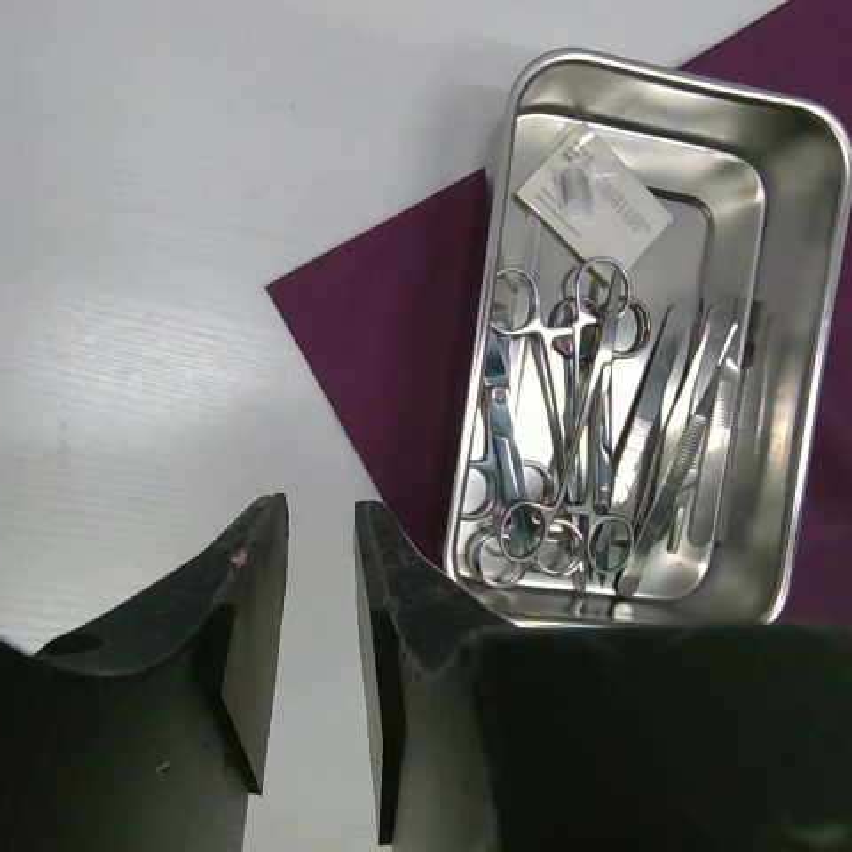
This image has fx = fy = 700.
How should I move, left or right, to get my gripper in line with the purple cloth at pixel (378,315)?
Right.

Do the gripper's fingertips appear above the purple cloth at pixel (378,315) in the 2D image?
No.

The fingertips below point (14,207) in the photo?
Yes.

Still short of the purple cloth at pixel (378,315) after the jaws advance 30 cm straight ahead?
No.

